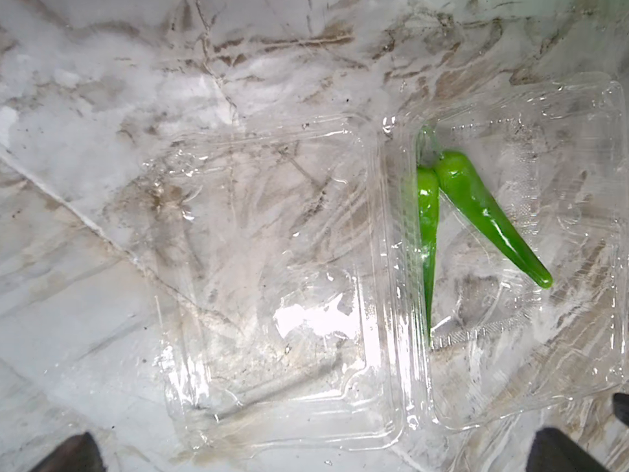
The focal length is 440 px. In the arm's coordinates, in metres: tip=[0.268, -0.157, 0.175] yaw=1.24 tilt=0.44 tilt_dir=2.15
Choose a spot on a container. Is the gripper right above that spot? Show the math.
Container: pixel (279, 249)
Where the gripper would land: (240, 262)
Error right in the image ~ 0.022 m
Error up in the image ~ 0.006 m
Image right, in the arm's axes = (cos(yaw), sin(yaw)) = (cos(1.24), sin(1.24)) = (0.325, 0.946)
Image up, in the arm's axes = (-sin(yaw), cos(yaw)) = (-0.946, 0.325)
Move = error right * image right + error up * image up = 0.022 * (0.325, 0.946) + 0.006 * (-0.946, 0.325) = (0.001, 0.023) m
Goal = tip + move = (0.268, -0.157) + (0.001, 0.023) = (0.269, -0.134) m
Distance to move = sqrt(0.001**2 + 0.023**2) = 0.023 m
Lined up (within 0.02 m)? 0.023 >= 0.02, so no
